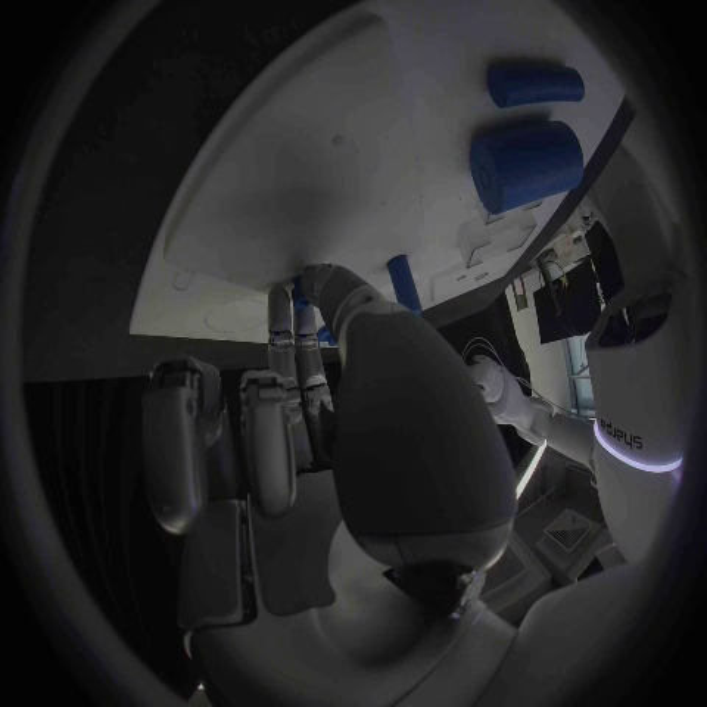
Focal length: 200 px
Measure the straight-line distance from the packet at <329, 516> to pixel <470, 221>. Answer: I can't see the packet here.
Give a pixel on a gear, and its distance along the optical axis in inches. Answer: The camera can't see the gear from here.
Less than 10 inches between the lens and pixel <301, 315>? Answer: Yes.
